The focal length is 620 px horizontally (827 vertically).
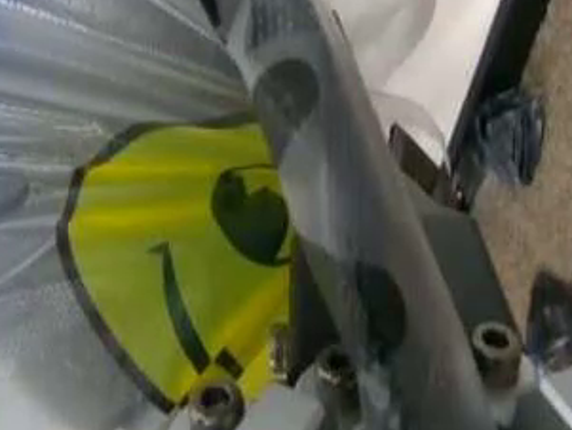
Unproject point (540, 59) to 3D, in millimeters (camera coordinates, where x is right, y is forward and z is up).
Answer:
(217, 514, 99)

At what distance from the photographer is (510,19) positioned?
49.7 cm

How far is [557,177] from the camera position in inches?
19.68

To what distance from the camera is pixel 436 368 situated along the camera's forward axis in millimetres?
88

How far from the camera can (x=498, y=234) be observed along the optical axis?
1.798 ft

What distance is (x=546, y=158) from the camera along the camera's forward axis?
50.9 centimetres

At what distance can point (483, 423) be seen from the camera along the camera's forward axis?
0.291 ft

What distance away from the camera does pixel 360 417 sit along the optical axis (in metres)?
0.09

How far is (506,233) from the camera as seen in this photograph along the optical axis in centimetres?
54.0

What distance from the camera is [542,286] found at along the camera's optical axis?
50.9 centimetres
